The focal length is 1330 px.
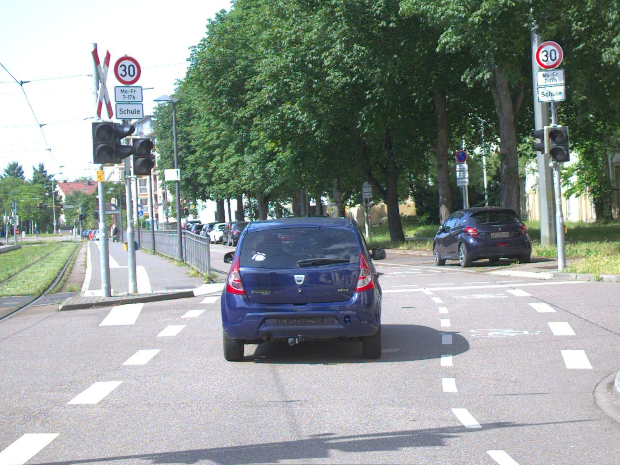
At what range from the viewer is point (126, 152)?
23668 millimetres

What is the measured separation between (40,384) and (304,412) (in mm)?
3066

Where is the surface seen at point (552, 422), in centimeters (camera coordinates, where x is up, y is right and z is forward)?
(-142, 182, 996)

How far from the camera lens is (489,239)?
32.0 m

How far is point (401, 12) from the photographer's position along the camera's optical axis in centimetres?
3735

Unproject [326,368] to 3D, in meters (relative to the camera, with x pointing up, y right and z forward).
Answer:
(-1.37, 0.16, 13.55)

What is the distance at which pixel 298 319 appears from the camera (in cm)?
1352

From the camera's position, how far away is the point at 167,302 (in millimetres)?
23276

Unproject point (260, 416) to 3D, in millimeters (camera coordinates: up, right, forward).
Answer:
(-1443, -391, 10469)

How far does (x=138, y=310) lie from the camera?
2171 cm

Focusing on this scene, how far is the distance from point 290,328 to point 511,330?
425 cm

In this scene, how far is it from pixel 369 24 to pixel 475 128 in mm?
17391

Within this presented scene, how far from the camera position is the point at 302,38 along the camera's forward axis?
40526 millimetres

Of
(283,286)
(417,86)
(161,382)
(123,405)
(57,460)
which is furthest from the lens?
(417,86)

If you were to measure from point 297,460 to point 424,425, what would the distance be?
5.62 ft

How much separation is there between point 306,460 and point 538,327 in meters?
9.20

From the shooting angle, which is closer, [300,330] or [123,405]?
[123,405]

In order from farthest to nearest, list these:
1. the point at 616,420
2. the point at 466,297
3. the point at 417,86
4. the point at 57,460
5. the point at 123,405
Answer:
the point at 417,86 → the point at 466,297 → the point at 123,405 → the point at 616,420 → the point at 57,460

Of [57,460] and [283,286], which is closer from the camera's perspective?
[57,460]

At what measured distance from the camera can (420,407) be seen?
10884mm

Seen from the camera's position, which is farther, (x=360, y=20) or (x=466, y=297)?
(x=360, y=20)

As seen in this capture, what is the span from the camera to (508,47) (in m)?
30.0

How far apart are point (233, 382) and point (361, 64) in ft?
108
